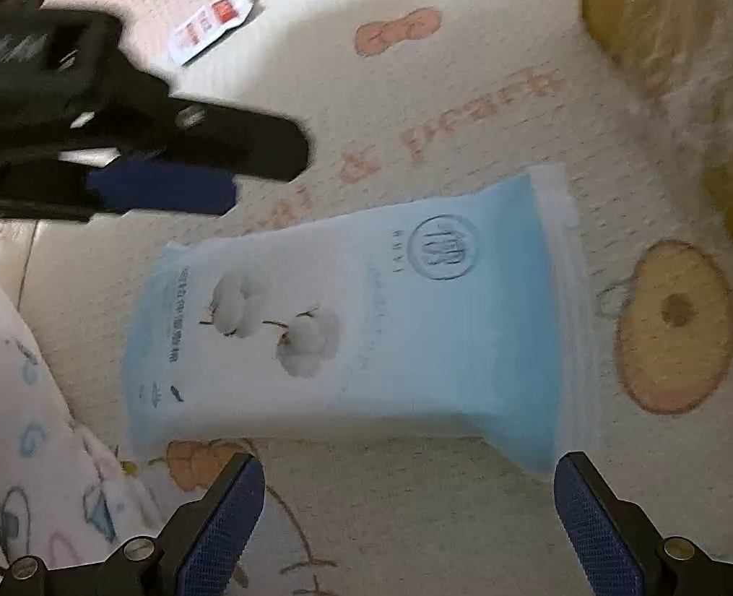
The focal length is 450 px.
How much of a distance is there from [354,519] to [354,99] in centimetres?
19.5

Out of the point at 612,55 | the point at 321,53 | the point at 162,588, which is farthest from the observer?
the point at 321,53

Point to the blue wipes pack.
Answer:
(361,325)

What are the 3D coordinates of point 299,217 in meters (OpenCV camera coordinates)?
(-0.031, -0.037, 0.200)

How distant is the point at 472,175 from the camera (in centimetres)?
17.7

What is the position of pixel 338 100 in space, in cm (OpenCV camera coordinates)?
(-1.6, -10.5, 21.9)

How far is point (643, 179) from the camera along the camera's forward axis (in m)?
0.151

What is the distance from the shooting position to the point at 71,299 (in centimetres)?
25.3

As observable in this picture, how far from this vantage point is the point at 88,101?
0.099 metres

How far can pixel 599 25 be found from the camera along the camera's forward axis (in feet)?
0.534

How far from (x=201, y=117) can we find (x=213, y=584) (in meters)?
0.124

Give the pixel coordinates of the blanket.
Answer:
(441,499)

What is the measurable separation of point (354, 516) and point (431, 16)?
0.259 m

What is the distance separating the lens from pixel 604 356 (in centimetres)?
13.7

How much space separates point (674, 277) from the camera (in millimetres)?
136

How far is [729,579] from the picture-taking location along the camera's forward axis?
0.051 meters

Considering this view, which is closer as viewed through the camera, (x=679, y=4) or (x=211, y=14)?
(x=679, y=4)

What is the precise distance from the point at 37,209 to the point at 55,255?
21.4 centimetres

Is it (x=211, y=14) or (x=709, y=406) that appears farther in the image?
(x=211, y=14)
